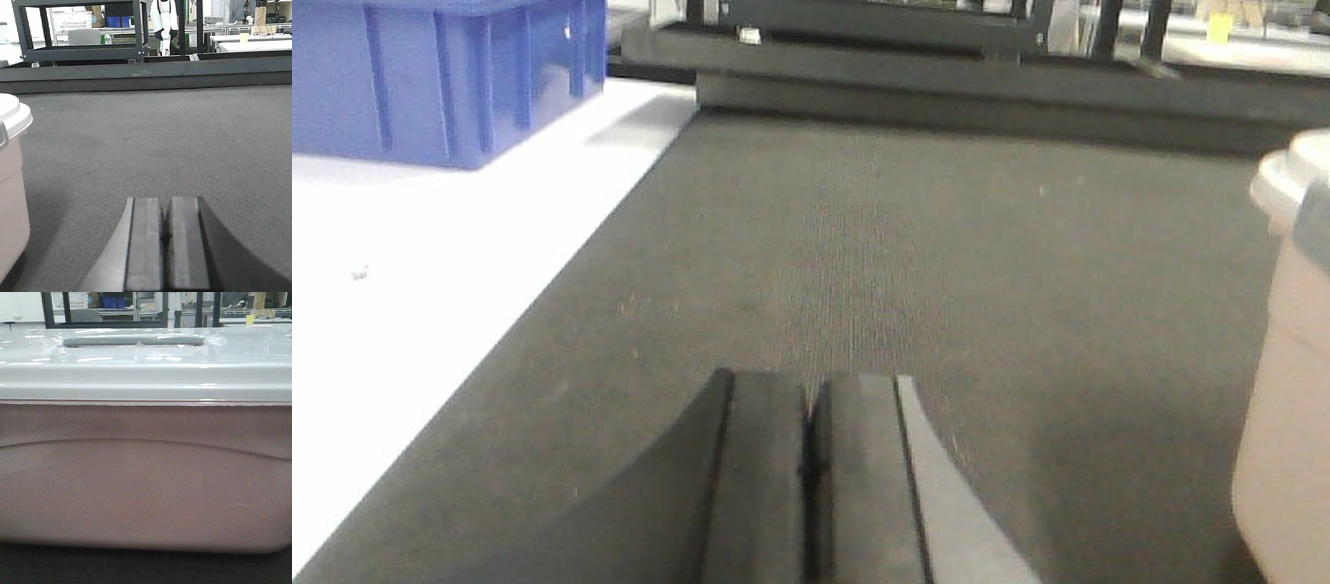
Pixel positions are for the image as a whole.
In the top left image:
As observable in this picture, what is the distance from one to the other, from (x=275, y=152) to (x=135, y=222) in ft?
1.464

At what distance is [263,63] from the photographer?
86.9cm

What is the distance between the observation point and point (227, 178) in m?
0.423

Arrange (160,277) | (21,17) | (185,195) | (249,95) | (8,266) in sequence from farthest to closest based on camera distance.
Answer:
(21,17), (249,95), (185,195), (8,266), (160,277)

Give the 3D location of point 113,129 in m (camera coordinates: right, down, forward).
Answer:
(-0.068, -0.034, 0.633)

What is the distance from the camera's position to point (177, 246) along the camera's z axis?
0.282 ft

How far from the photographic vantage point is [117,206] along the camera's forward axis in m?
0.382

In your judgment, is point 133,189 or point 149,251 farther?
point 133,189

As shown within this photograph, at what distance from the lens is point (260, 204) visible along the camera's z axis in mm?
363

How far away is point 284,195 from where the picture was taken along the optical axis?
37.6 centimetres

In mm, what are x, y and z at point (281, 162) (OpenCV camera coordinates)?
(209, 25, 456)

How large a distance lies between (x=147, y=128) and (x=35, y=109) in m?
0.350

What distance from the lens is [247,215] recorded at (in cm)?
34.6

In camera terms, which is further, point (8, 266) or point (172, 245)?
point (8, 266)

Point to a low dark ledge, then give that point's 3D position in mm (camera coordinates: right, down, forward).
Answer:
(168, 78), at (69, -204, 902)

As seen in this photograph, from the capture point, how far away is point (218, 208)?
1.186 ft

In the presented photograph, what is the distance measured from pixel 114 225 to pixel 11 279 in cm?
11.2

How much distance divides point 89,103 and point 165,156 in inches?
16.18
